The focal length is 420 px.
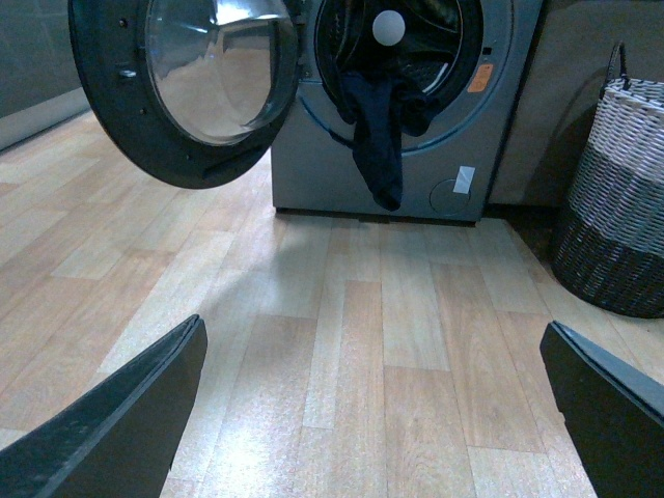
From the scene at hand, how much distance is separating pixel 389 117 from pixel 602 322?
2.206ft

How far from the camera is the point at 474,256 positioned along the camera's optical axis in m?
1.097

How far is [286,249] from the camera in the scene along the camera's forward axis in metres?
1.077

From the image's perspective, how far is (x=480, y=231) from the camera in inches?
47.38

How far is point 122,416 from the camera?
0.069m

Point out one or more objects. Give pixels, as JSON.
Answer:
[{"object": "machine", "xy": [437, 135]}]

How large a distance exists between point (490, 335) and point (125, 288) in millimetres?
796

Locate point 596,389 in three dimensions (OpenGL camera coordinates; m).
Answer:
(0.053, -0.027, -0.083)

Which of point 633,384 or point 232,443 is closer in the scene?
point 633,384

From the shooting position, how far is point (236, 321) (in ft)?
2.798

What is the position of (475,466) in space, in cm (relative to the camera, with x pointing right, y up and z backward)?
(21.7, -31.8, -61.8)

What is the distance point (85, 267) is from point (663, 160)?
1239 mm

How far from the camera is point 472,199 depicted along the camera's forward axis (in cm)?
115.4

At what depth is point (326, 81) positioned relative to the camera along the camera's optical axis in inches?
37.85

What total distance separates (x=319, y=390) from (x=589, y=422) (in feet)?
2.207

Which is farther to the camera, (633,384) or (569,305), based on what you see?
(569,305)

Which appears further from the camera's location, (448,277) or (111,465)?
(448,277)

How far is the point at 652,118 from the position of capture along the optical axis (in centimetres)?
78.5
